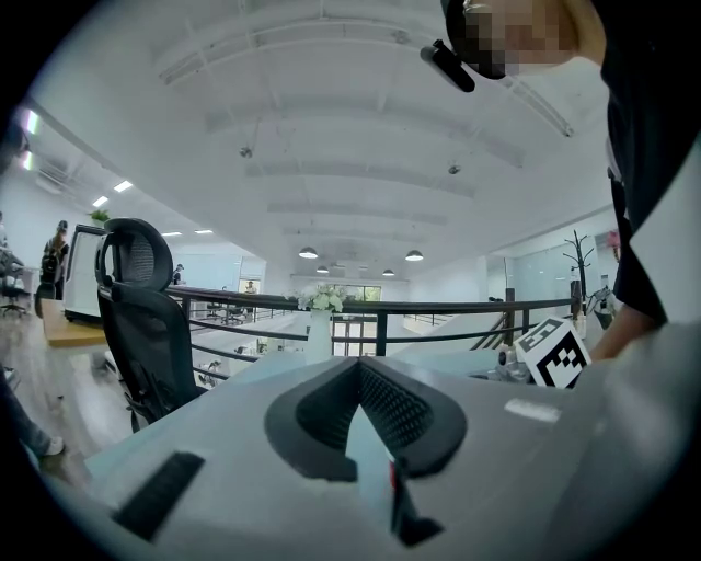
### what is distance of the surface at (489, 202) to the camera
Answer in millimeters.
3201 mm.

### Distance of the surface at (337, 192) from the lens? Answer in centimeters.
386.4 cm.

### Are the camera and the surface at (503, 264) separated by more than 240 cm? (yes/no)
Yes.

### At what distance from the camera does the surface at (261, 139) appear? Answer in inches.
87.3 in.

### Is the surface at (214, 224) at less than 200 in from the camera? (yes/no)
Yes.

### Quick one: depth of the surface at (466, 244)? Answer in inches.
166.7 in.

